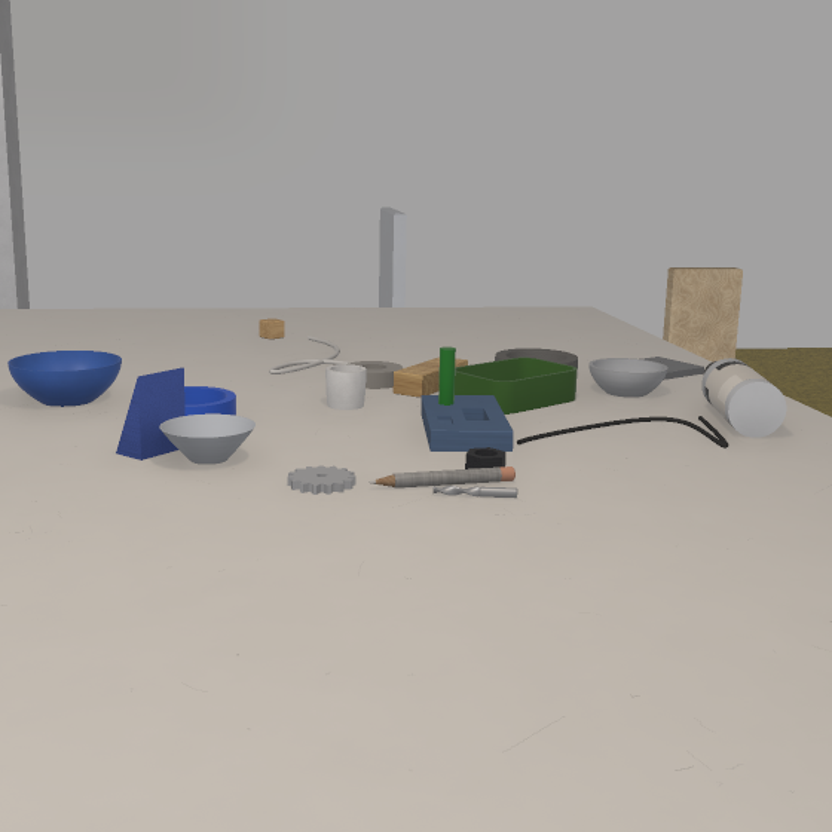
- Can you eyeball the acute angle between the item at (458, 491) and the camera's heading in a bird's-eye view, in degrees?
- 87 deg
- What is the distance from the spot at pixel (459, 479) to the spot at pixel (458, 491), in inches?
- 1 inch
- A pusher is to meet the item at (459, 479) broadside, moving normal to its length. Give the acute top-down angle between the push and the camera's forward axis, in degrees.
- 15 deg
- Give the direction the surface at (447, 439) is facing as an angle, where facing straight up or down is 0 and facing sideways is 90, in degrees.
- 88 deg
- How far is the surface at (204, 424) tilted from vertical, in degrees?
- 38 deg
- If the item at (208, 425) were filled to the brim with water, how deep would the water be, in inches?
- 1 inch
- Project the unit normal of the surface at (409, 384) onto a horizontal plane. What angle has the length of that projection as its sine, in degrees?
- 90 deg
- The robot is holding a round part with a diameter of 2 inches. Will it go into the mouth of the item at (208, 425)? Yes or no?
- yes
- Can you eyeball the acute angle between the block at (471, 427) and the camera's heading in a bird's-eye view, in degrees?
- 3 deg
